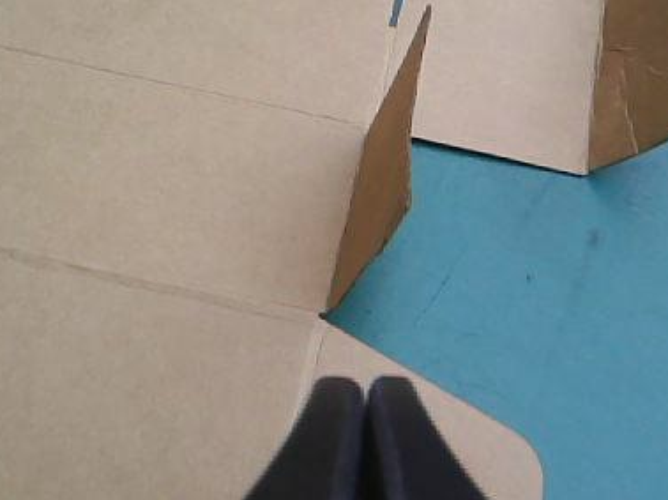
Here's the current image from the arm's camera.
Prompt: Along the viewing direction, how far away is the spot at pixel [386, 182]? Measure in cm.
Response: Around 32.4 cm.

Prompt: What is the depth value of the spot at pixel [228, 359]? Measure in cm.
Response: About 35.3 cm.

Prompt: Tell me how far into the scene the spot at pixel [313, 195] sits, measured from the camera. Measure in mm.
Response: Looks like 386 mm.

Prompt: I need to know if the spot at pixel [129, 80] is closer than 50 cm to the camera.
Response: yep

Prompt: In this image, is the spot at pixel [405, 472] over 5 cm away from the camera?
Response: yep

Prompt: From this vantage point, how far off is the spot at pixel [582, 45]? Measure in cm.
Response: Approximately 43.0 cm.

